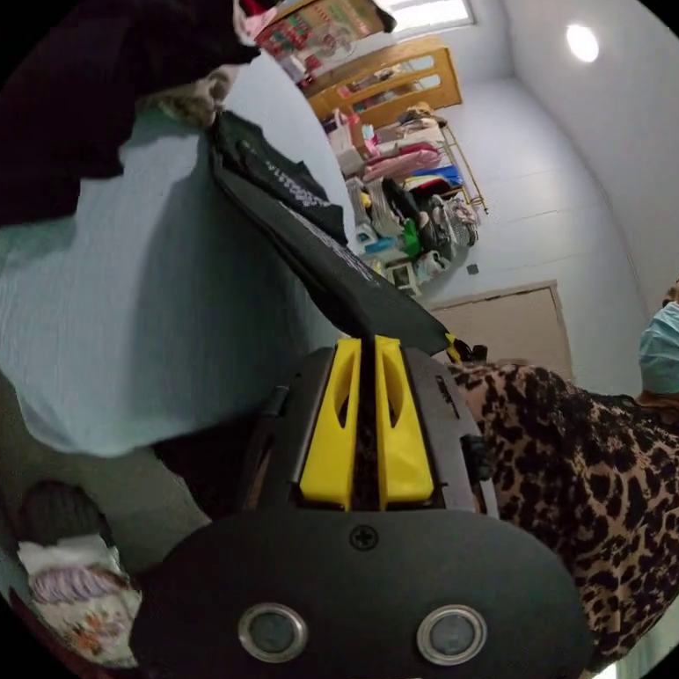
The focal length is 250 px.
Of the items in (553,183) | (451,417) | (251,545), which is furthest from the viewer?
(553,183)

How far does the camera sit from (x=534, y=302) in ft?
6.278

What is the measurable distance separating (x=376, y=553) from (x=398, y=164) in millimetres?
2856

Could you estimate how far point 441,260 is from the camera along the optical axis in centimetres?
215.0

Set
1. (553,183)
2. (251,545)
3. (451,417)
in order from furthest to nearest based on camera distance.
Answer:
(553,183) > (451,417) > (251,545)

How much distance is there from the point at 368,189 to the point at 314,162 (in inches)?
50.58

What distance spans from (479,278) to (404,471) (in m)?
2.613

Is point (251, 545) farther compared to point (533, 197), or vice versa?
point (533, 197)

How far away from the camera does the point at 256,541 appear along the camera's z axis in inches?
1.74

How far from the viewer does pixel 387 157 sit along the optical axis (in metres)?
2.204

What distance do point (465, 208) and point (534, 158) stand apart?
4.702ft

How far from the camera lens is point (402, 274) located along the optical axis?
7.787 feet

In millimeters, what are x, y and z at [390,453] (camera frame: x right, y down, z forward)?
(15, 34, 68)

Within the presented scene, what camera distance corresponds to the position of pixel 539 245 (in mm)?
1894

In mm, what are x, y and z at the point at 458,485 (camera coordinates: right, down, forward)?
(33, 41, 57)

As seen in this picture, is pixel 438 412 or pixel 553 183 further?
pixel 553 183

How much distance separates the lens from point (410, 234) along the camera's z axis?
2018 millimetres

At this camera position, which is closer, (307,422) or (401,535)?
(401,535)

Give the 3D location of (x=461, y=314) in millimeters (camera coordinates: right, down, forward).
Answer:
(1192, -253, 2244)

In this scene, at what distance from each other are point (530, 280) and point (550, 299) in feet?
0.901

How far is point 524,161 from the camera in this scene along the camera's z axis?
6.258 ft

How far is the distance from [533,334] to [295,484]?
8.608ft

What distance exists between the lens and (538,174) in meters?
1.843
